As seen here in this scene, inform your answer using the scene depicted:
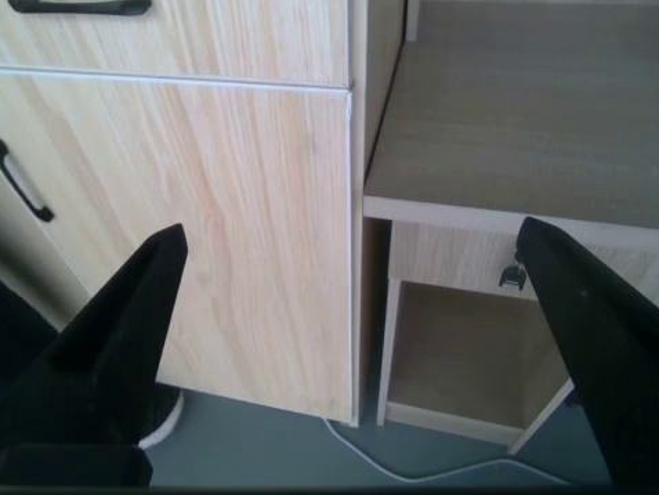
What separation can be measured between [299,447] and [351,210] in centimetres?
67.5

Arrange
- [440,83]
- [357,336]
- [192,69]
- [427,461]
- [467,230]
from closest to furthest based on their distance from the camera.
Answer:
[192,69] → [467,230] → [440,83] → [357,336] → [427,461]

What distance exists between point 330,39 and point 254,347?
526mm

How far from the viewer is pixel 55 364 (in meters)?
0.08

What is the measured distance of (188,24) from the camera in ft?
1.11

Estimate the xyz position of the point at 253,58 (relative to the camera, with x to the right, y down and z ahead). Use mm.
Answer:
(-60, -146, 350)

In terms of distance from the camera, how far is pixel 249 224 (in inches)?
19.63

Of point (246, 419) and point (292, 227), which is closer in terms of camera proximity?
point (292, 227)

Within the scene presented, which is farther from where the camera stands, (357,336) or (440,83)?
(357,336)

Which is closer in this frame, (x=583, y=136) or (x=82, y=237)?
(x=583, y=136)

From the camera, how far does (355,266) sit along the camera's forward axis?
1.702ft

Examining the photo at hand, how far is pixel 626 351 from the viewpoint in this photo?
88mm

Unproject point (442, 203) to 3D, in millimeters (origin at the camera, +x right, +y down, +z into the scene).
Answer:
(103, -39, 420)

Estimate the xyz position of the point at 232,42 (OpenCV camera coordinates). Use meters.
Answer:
(-0.074, -0.156, 0.343)

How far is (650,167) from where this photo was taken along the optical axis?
0.44 metres

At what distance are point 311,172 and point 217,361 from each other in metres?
0.51

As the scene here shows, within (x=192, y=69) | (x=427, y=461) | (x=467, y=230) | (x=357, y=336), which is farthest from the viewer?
(x=427, y=461)

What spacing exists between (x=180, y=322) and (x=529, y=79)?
0.60 metres

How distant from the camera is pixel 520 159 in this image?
458 mm

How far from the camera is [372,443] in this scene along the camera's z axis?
939 millimetres

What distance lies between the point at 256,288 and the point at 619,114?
1.516 ft

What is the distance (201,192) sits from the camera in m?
0.48

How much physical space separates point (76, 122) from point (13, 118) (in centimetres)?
8.0
